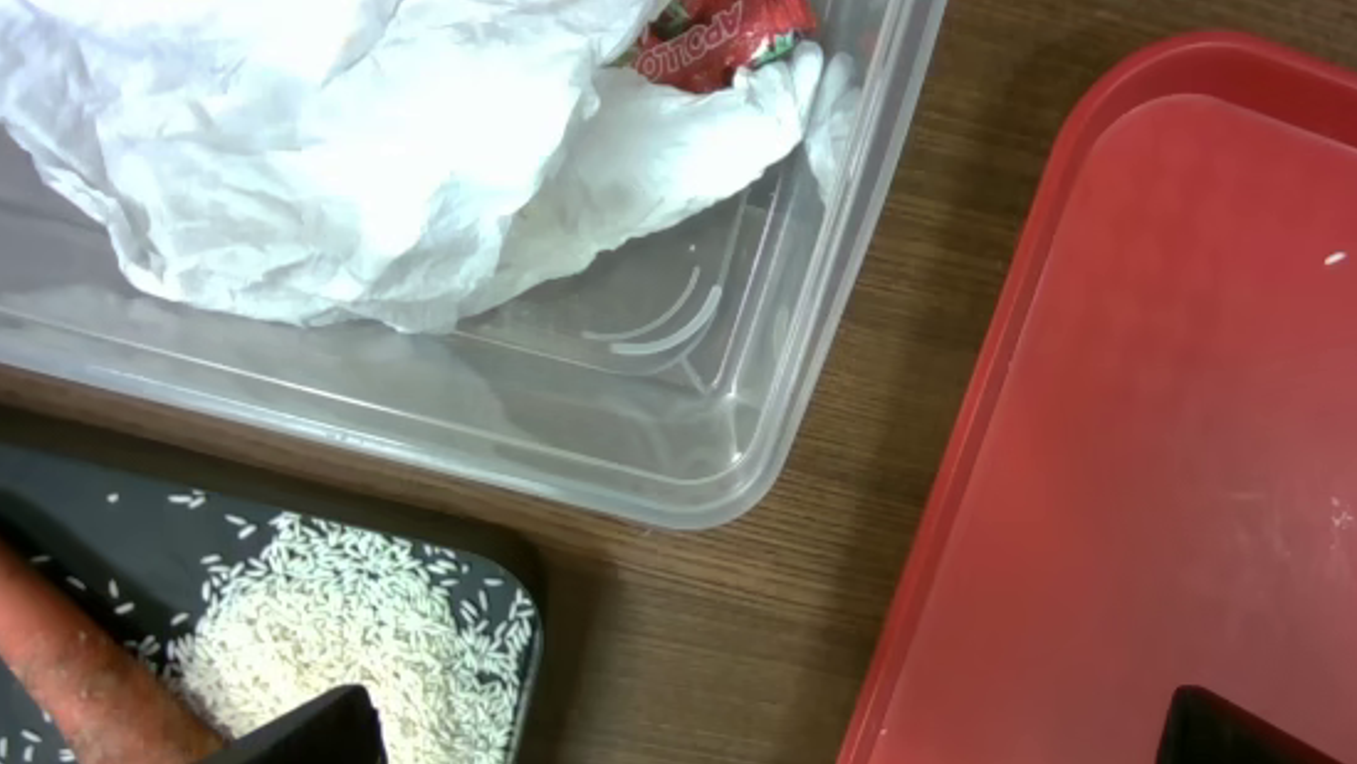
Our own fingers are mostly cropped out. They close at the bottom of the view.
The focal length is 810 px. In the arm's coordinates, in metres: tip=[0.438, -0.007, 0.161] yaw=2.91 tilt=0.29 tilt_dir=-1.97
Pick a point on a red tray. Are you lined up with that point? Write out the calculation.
Red tray: at (1247, 515)
Spot straight below the gripper: (749, 459)
Gap right in the image ≈ 0.170 m
Gap up in the image ≈ -0.019 m
Image right, in the arm's axes = (cos(yaw), sin(yaw)) = (cos(2.91), sin(2.91)) = (-0.973, 0.230)
Image up, in the arm's axes = (-sin(yaw), cos(yaw)) = (-0.230, -0.973)
Move = gap right × image right + gap up × image up = 0.170 × (-0.973, 0.230) + (-0.019) × (-0.230, -0.973) = (-0.161, 0.058) m
New position = tip + move = (0.438, -0.007) + (-0.161, 0.058) = (0.277, 0.051) m
Length of the move = √((-0.161)² + 0.058²) = 0.171 m
Lined up (within 0.02 m)? 0.171 ≥ 0.02, so no
